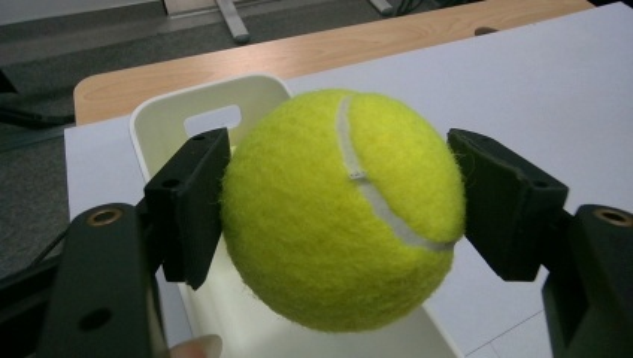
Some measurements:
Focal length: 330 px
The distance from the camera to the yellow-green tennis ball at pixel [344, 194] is three inches.
